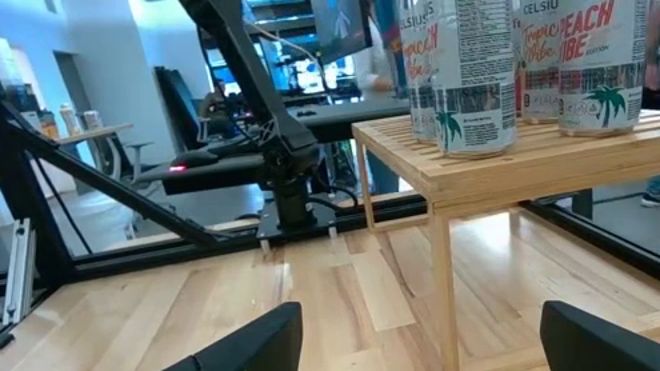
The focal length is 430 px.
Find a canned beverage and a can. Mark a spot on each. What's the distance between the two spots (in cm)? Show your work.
Canned beverage: pixel (544, 52), depth ≈ 37.4 cm
Can: pixel (604, 24), depth ≈ 28.4 cm
Offset across the image ≈ 2.2 cm
Depth offset = 37.4 - 28.4 = 9.0 cm
Distance = √(offset across the image² + depth offset²) = √(2.2² + 9.0²) = 9.3 cm
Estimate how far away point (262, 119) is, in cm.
64.1
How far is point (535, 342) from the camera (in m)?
0.37
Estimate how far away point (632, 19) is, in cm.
28.5
